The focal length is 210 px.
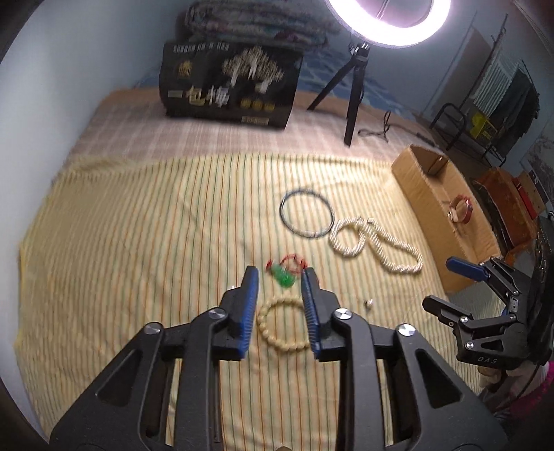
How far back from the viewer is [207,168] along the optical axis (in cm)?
27.4

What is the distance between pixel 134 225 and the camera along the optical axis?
0.205 metres

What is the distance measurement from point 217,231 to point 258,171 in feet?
0.344

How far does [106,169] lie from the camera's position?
232 millimetres

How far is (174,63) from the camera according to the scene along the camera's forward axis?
252 mm

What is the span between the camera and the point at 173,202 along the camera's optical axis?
0.765ft

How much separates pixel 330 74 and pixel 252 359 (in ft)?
3.015

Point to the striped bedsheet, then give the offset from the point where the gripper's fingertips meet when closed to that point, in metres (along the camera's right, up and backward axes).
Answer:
(139, 243), offset (-0.151, 0.009, -0.066)

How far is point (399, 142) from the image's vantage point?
0.447m

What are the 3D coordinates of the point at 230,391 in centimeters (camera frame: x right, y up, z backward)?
(-4.3, -15.7, -14.4)

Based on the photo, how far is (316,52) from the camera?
85.2 cm

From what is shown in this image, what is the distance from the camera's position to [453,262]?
7.07 inches

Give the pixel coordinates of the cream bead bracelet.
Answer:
(282, 326)

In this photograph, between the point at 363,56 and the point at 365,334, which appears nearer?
the point at 365,334

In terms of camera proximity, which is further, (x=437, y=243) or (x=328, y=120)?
(x=328, y=120)

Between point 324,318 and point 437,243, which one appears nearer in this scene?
point 324,318

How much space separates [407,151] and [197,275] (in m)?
0.367

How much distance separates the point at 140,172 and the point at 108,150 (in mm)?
107

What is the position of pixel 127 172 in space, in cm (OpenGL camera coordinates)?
(-20.8, 6.4, -23.8)
